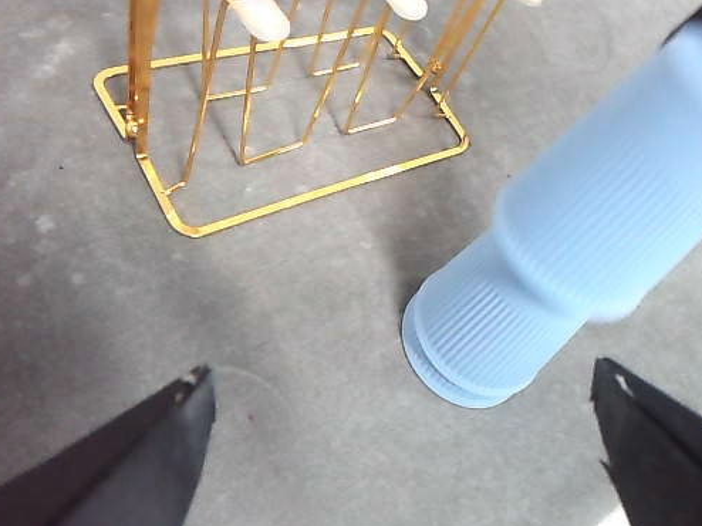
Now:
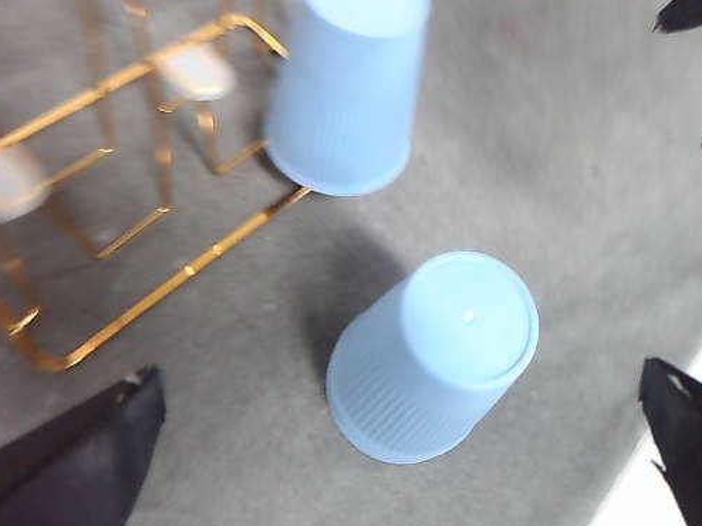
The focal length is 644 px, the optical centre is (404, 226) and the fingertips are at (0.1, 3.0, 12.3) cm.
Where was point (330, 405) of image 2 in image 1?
[403, 336]
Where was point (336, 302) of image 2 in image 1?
[420, 258]
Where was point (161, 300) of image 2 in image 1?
[281, 211]
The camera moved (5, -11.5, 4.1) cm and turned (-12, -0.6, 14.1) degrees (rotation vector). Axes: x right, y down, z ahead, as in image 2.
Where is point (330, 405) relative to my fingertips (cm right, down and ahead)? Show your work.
Match in image 1: (403, 336)
Lens distortion: small
Corrected for the turn = (403, 336) rotated by (12, 0.6, -14.1) degrees = (420, 198)
Parallax in y = 198 - 405 = -207 px
Pixels from centre = 198 - 226 = -28 px
Depth = (focal length × move down - pixels from centre × move ahead) / parallax = (644 × (-11.5) - (-28) × 4.1) / (-207) = (-7406 - (-114.8)) / (-207) = -7291.2 / (-207) = 35.2 cm
Right of the camera = (x - centre x) × depth / focal length = (330 - 404) × 35.2 / 644 = -4.0 cm
Down from the camera = (y - centre y) × depth / focal length = (405 - 226) × 35.2 / 644 = 9.8 cm
Offset = (right, down, depth) - fingertips = (-4.0, 9.8, 35.2) - (0.1, 3.0, 12.3) = (-4.1, 6.8, 22.9) cm
If I closed now, would that point be between the fingertips? no
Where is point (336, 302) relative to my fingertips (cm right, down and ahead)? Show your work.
Match in image 1: (420, 258)
Lens distortion: small
Corrected for the turn = (420, 258) rotated by (12, 0.6, -14.1) degrees = (418, 118)
Parallax in y = 118 - 302 = -184 px
Pixels from centre = 118 - 226 = -108 px
Depth = (focal length × move down - pixels from centre × move ahead) / parallax = (644 × (-11.5) - (-108) × 4.1) / (-184) = (-7406 - (-442.8)) / (-184) = -6963.2 / (-184) = 37.8 cm
Right of the camera = (x - centre x) × depth / focal length = (336 - 404) × 37.8 / 644 = -4.0 cm
Down from the camera = (y - centre y) × depth / focal length = (302 - 226) × 37.8 / 644 = 4.5 cm
Offset = (right, down, depth) - fingertips = (-4.0, 4.5, 37.8) - (0.1, 3.0, 12.3) = (-4.1, 1.5, 25.5) cm
If I closed now, would that point be between the fingertips? no
